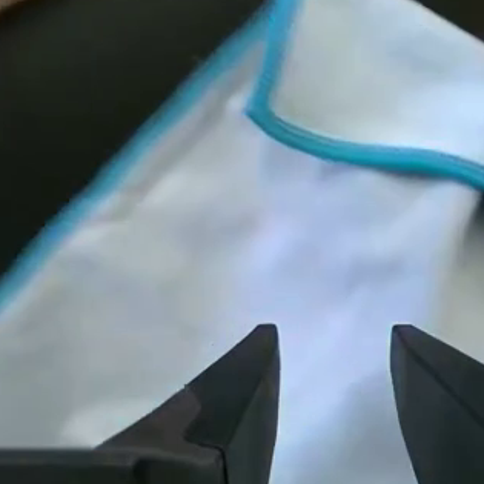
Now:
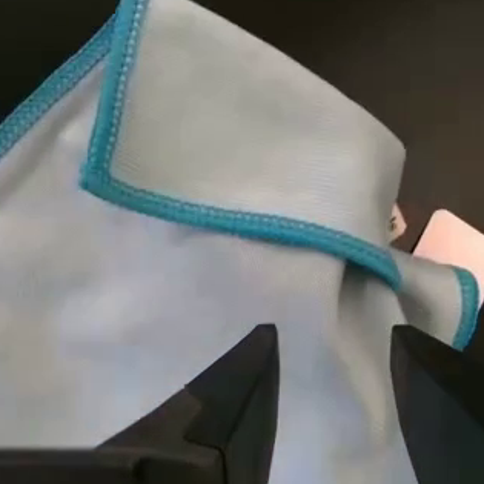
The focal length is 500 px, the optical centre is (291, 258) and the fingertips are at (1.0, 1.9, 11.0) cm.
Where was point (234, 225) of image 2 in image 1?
[379, 158]
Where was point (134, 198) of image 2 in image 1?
[293, 136]
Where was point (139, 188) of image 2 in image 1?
[297, 126]
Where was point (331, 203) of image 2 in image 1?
[470, 141]
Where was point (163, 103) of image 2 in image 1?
[322, 53]
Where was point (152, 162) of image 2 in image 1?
[309, 104]
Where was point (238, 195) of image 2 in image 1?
[385, 134]
